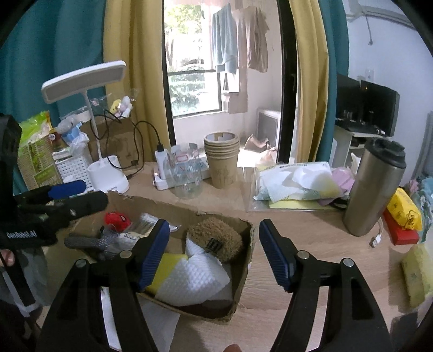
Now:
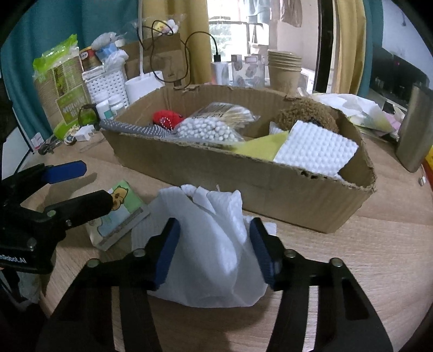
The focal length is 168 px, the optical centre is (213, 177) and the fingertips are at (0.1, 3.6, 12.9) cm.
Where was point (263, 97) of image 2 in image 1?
[180, 211]
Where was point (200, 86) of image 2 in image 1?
[135, 196]
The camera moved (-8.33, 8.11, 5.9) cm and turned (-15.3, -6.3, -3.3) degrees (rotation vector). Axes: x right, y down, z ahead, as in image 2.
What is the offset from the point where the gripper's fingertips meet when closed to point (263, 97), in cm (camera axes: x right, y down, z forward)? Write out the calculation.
Same point in image 1: (180, 211)
Lens distortion: too large to triangulate
Depth: about 17.9 cm
Right of the camera: about 6.1 cm
Down from the camera: about -9.6 cm
From the fingertips = (right, down, depth) - fingertips = (6.1, -9.6, 17.9) - (0.1, 3.6, 12.9) = (6.0, -13.2, 5.0) cm
Between the fingers? no
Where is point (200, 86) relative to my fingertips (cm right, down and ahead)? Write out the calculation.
Same point in image 1: (135, 196)
Lens distortion: too large to triangulate
Depth: about 20.3 cm
Right of the camera: about -1.7 cm
Down from the camera: about -12.3 cm
From the fingertips = (right, down, depth) - fingertips = (-1.7, -12.3, 20.3) - (0.1, 3.6, 12.9) = (-1.8, -15.9, 7.4) cm
Between the fingers? no
